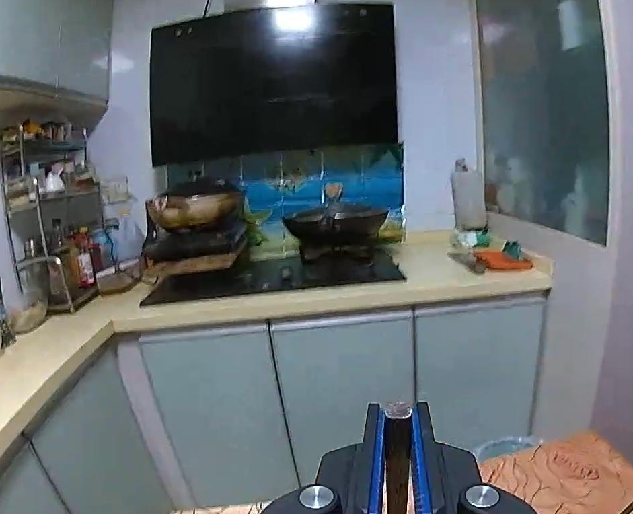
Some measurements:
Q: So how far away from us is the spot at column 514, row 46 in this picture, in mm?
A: 1079 millimetres
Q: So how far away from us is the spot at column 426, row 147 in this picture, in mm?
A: 1462 millimetres
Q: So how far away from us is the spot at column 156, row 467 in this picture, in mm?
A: 1104 millimetres
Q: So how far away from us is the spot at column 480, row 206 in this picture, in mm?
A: 1399 millimetres
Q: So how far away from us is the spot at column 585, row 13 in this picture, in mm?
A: 692 millimetres
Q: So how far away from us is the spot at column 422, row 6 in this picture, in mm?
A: 1352 millimetres
